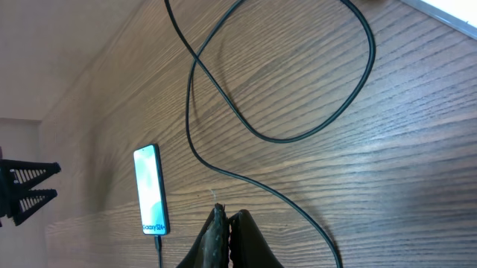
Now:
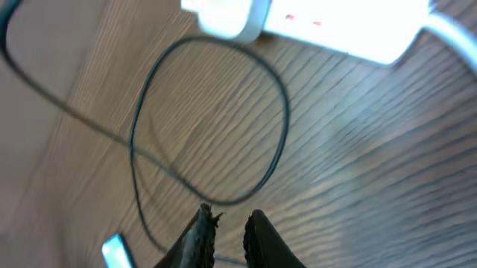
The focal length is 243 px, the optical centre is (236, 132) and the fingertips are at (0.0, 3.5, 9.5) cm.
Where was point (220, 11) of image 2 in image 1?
out of view
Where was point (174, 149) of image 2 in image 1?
[237, 79]
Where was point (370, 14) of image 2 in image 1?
out of view
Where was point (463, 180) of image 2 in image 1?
out of view
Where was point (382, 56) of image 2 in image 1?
out of view
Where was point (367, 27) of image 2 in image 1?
out of view
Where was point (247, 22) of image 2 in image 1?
out of view
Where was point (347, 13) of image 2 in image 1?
out of view
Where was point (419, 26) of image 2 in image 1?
out of view
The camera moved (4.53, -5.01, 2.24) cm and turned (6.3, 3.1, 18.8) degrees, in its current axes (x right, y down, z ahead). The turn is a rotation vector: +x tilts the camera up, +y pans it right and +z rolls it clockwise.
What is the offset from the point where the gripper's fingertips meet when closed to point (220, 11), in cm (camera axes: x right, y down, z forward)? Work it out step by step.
In image 1: out of view, so can't triangulate
Estimated depth ≈ 18.6 cm
Right of the camera = (x - centre x) * depth / focal length = (220 - 236) * 18.6 / 243 = -1.2 cm
Down from the camera = (y - centre y) * depth / focal length = (11 - 132) * 18.6 / 243 = -9.3 cm
Offset = (right, down, depth) - fingertips = (-1.2, -9.3, 18.6) - (0.0, 3.5, 9.5) = (-1.2, -12.8, 9.1) cm
Is that point where the fingertips would close? no
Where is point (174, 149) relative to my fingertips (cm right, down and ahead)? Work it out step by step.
In image 1: (237, 79)
Lens distortion: small
Without the rotation = (237, 79) rotated by (-6.3, -3.1, -18.8) degrees = (212, 110)
Shift in y = 110 - 149 = -39 px
Pixels from centre = 110 - 132 = -22 px
Depth = (focal length * move down - pixels from centre * move ahead) / shift = (243 * (-5.01) - (-22) * 2.24) / (-39) = (-1217.43 - (-49.28)) / (-39) = -1168.15 / (-39) = 30.0 cm
Right of the camera = (x - centre x) * depth / focal length = (174 - 236) * 30.0 / 243 = -7.7 cm
Down from the camera = (y - centre y) * depth / focal length = (149 - 132) * 30.0 / 243 = 2.1 cm
Offset = (right, down, depth) - fingertips = (-7.7, 2.1, 30.0) - (0.0, 3.5, 9.5) = (-7.7, -1.4, 20.5) cm
Is that point where the fingertips would close? no
